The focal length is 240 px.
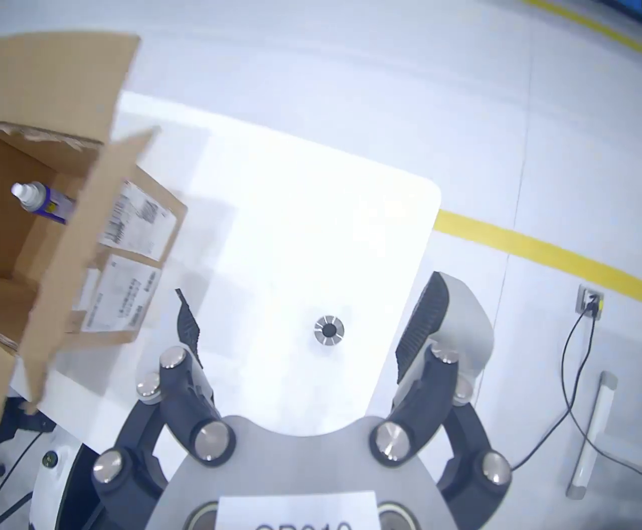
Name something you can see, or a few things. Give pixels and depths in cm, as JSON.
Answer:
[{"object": "small metal slotted cylinder", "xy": [329, 330], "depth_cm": 29.5}]

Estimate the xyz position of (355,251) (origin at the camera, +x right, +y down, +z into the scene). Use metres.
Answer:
(0.059, -0.012, 0.364)

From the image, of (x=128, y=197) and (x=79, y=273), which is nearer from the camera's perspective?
(x=79, y=273)

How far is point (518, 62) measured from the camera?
3.668 ft

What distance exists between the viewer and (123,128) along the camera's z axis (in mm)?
443

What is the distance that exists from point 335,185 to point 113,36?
1.046 ft

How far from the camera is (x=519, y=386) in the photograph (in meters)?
0.830

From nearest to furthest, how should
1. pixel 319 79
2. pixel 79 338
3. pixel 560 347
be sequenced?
pixel 79 338 < pixel 560 347 < pixel 319 79

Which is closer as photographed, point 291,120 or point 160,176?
point 160,176

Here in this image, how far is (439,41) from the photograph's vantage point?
117.0 centimetres

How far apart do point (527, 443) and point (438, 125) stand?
1.294 m

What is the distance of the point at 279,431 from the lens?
1.064 ft

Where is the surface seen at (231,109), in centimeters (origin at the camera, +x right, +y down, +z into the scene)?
(-39.9, -71.5, 112.4)

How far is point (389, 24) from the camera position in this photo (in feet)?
3.976

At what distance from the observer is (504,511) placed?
74.5cm

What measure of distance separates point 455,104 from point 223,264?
50.66 inches

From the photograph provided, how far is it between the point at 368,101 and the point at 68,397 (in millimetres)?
1375

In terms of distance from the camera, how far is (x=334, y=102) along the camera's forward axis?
111.8 centimetres
